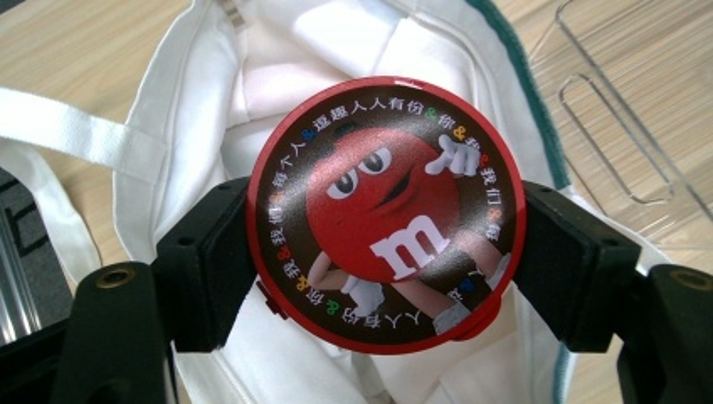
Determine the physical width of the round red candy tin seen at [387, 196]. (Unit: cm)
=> 6.6 cm
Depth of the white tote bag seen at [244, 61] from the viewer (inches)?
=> 10.5 in
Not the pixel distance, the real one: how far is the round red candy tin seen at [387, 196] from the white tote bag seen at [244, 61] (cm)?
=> 22.4 cm
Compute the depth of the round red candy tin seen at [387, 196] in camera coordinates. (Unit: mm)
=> 87 mm
